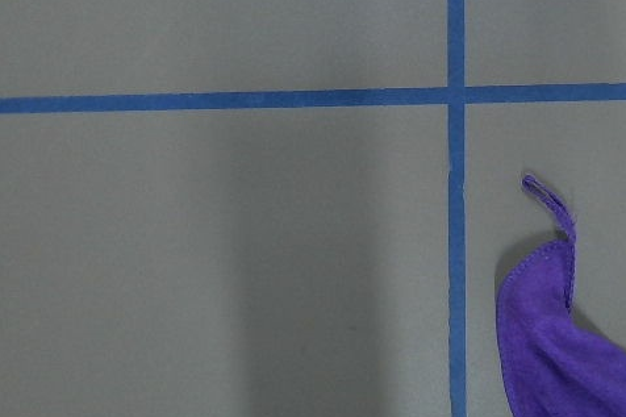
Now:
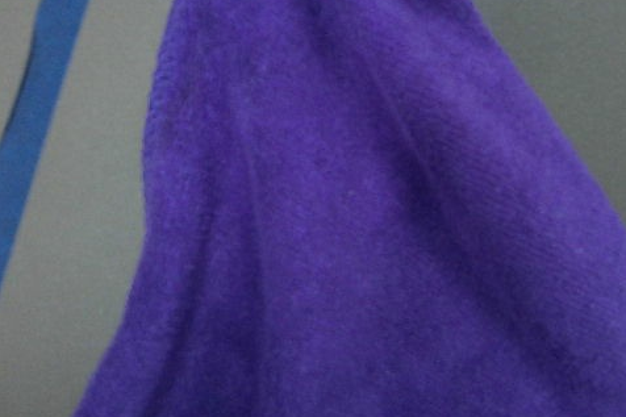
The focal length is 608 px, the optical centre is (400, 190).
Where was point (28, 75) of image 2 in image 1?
[452, 412]
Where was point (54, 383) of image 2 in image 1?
out of view
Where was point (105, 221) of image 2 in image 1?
out of view
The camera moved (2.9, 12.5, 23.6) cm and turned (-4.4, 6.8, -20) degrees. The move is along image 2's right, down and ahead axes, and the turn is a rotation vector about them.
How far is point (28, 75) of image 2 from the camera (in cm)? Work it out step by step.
In image 1: (452, 412)
Lens distortion: small
Corrected for the turn = (452, 412) rotated by (4.4, -6.8, 20) degrees = (311, 354)
Shift in x = 311 - 28 = 283 px
Pixels from centre = 311 - 400 = -89 px
Depth = (focal length · move right - pixels from centre · move ahead) / shift = (608 · 2.9 - (-89) · 23.6) / 283 = (1763.2 - (-2100.4)) / 283 = 3863.6 / 283 = 13.7 cm
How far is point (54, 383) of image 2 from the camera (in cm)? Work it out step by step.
In image 1: out of view, so can't triangulate
Depth ≈ 14.1 cm
